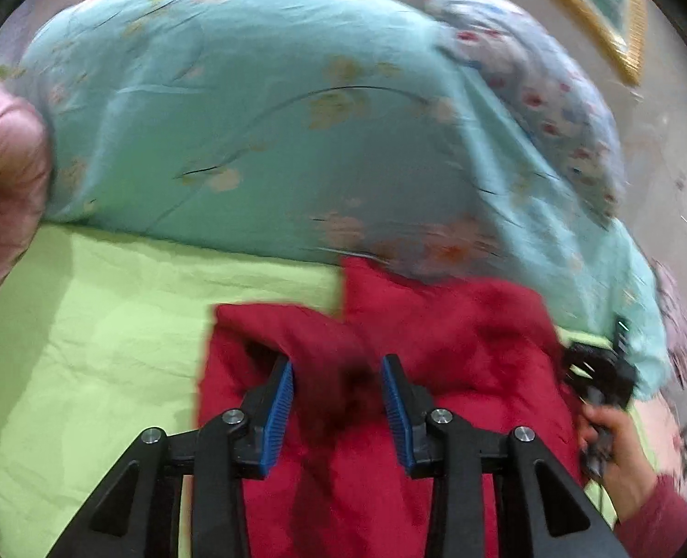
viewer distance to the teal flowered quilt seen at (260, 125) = 0.228 m.
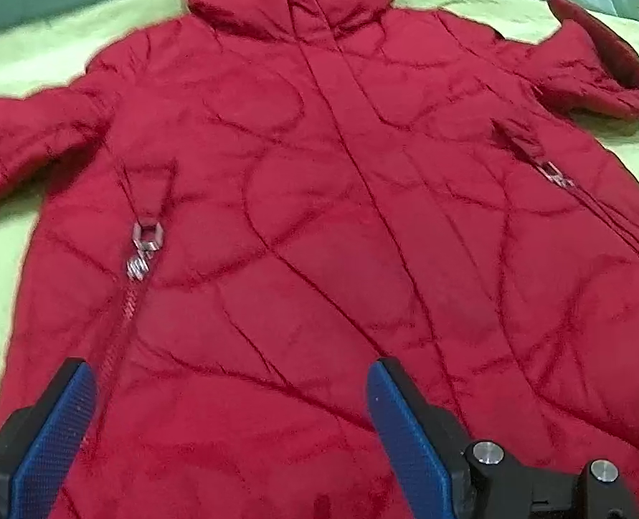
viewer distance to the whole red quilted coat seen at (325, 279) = 0.245 m.
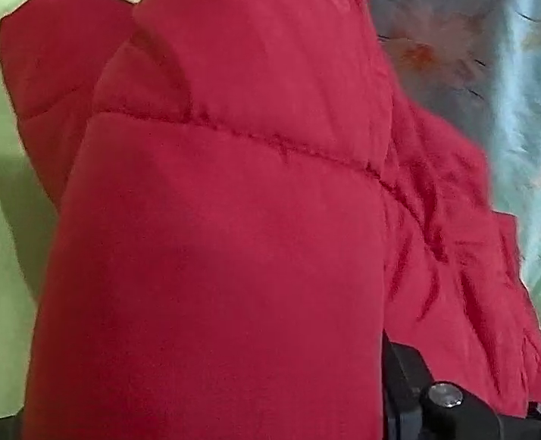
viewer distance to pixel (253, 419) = 0.066 m.
